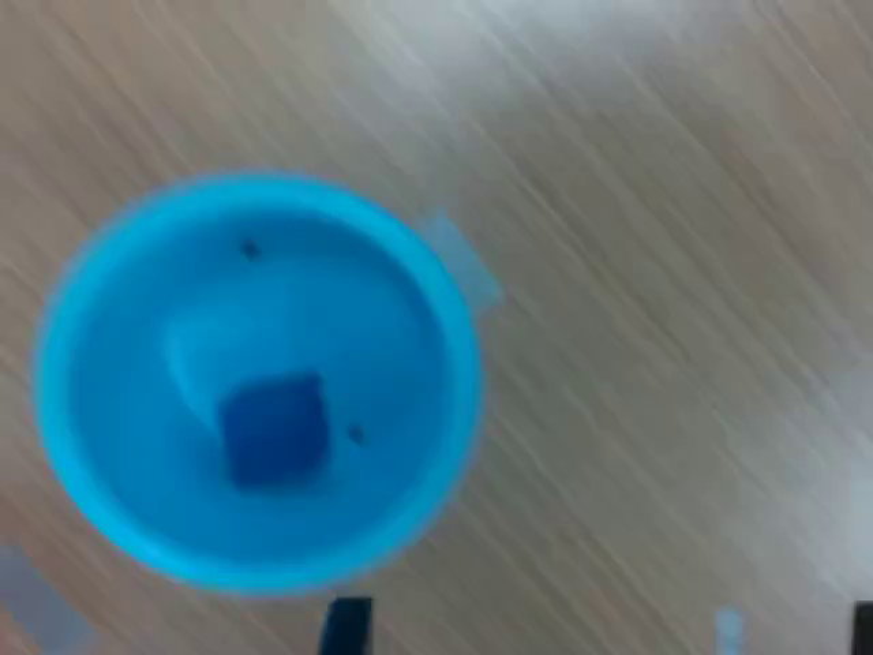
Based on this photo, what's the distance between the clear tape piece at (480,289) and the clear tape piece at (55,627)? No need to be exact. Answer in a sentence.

The segment joining the clear tape piece at (480,289) and the clear tape piece at (55,627) has a length of 179 millimetres.

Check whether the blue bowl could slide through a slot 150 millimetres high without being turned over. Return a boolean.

True

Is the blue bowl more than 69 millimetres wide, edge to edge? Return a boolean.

True

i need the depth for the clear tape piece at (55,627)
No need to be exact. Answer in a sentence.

From the viewpoint of this photo, the clear tape piece at (55,627) is 278 millimetres away.

